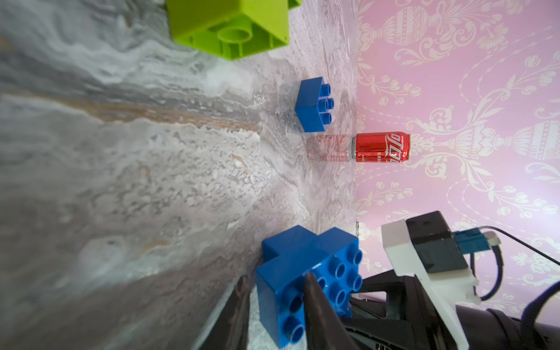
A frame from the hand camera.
How much farther off is pixel (358, 49) than pixel (187, 227)? Answer: ~18.8 inches
From the camera's point of view, is pixel (141, 181) or pixel (395, 182) farther away? Answer: Pixel (395, 182)
distance camera pixel (169, 144) Answer: ~2.7 inches
how far is it pixel (320, 189) to pixel (395, 182) Answer: ~18.1 inches
What distance is pixel (405, 283) from the camera at? Answer: ~7.8 inches
Find the real distance, not the image one, between pixel (169, 144) and pixel (358, 49). Answer: ~25.0 inches
Guess how far pixel (320, 189) is from the lens. Answer: ~9.7 inches
Pixel (405, 283) to pixel (187, 227), how far? Answer: ~8.6 inches
